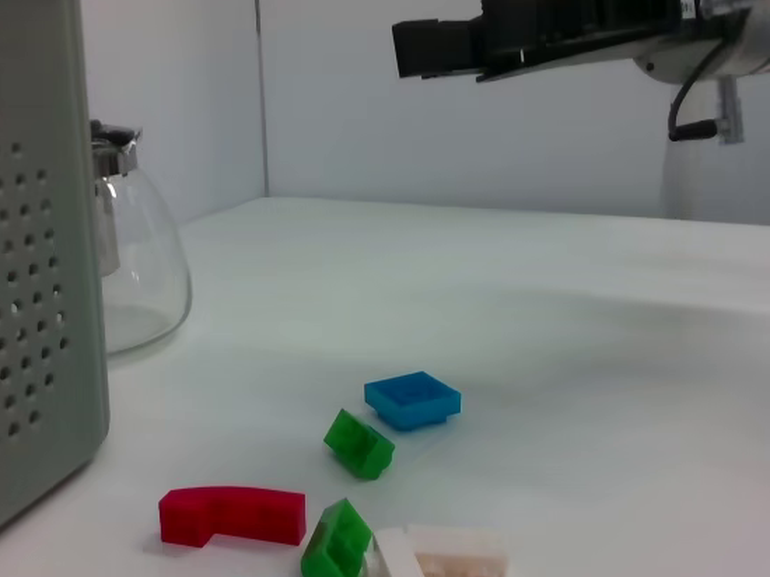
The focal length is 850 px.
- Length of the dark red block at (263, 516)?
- 49 millimetres
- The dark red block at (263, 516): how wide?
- 16 millimetres
